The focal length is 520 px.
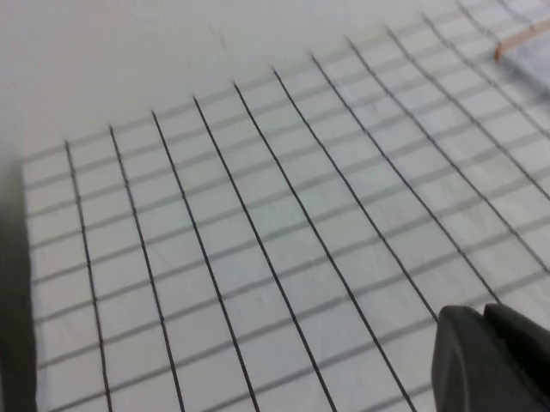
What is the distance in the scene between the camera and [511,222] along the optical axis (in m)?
0.474

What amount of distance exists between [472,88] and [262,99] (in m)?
0.236

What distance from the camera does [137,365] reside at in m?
0.400

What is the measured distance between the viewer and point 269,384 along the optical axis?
38.1 centimetres

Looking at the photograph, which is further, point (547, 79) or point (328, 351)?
point (547, 79)

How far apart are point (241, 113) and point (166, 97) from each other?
0.272 feet

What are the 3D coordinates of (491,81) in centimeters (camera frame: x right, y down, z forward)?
(25.0, -15.1, 59.7)

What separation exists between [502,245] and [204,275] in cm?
26.2

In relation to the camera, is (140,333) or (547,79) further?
(547,79)

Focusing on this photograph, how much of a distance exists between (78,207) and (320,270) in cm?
24.9

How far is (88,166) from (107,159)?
0.021 m

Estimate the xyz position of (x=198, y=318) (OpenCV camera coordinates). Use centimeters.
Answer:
(-6.0, 8.6, 42.1)

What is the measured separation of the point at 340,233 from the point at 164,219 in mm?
167

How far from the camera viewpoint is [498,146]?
0.534m

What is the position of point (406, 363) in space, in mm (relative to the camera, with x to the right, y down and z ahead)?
(101, 114, 392)

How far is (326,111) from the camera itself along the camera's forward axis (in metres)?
0.576

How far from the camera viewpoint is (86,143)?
53.9 cm

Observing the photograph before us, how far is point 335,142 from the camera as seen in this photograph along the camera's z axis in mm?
546

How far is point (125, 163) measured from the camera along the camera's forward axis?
548 mm

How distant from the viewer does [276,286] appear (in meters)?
0.434
